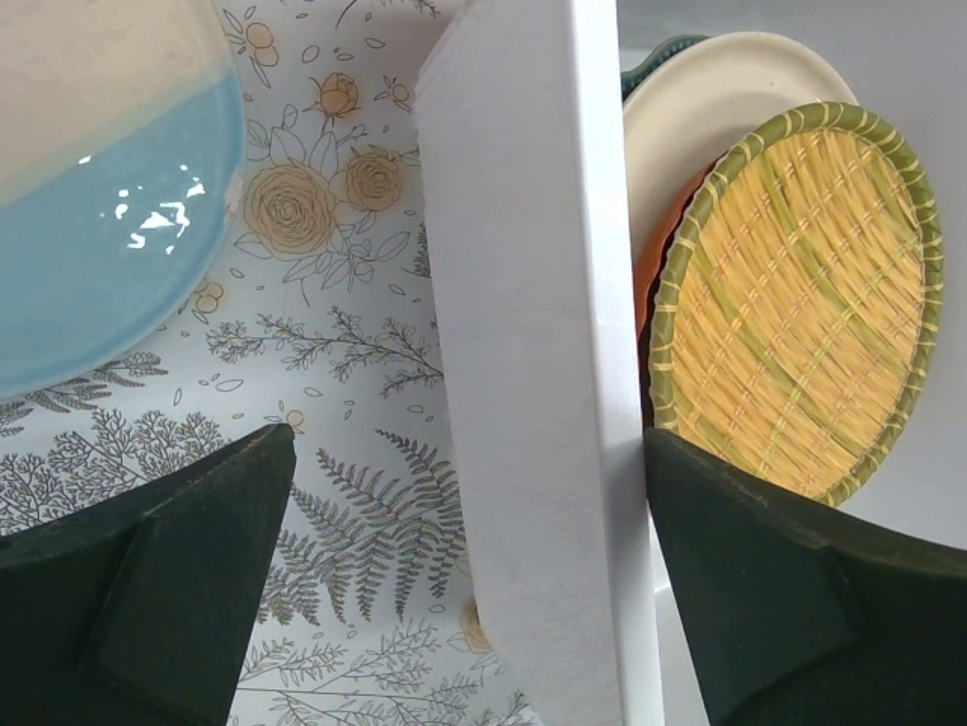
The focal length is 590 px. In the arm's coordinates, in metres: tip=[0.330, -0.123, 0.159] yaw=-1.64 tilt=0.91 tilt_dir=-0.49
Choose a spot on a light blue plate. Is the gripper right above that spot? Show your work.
Light blue plate: pixel (112, 226)
Going straight down, the gripper lands at: (326, 387)
Gap right in the picture ≈ -0.084 m
Gap up in the picture ≈ 0.066 m
Picture right, in the arm's axes = (cos(yaw), sin(yaw)) = (cos(-1.64), sin(-1.64)) = (-0.069, -0.998)
Picture up, in the arm's axes = (-sin(yaw), cos(yaw)) = (0.998, -0.069)
Move = gap right × picture right + gap up × picture up = -0.084 × (-0.069, -0.998) + 0.066 × (0.998, -0.069) = (0.072, 0.079) m
New position = tip + move = (0.330, -0.123) + (0.072, 0.079) = (0.402, -0.044) m
Length of the move = √(0.072² + 0.079²) = 0.107 m
Lined up (within 0.02 m)? 0.107 ≥ 0.02, so no
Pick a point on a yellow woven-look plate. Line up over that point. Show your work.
Yellow woven-look plate: pixel (797, 303)
Going straight down, the gripper lands at: (326, 387)
Gap right in the picture ≈ 0.178 m
Gap up in the picture ≈ 0.039 m
Picture right, in the arm's axes = (cos(yaw), sin(yaw)) = (cos(-1.64), sin(-1.64)) = (-0.069, -0.998)
Picture up, in the arm's axes = (-sin(yaw), cos(yaw)) = (0.998, -0.069)
Move = gap right × picture right + gap up × picture up = 0.178 × (-0.069, -0.998) + 0.039 × (0.998, -0.069) = (0.027, -0.180) m
New position = tip + move = (0.330, -0.123) + (0.027, -0.180) = (0.357, -0.303) m
Length of the move = √(0.027² + (-0.180)²) = 0.182 m
Lined up to begin with (within 0.02 m)? 0.182 ≥ 0.02, so no
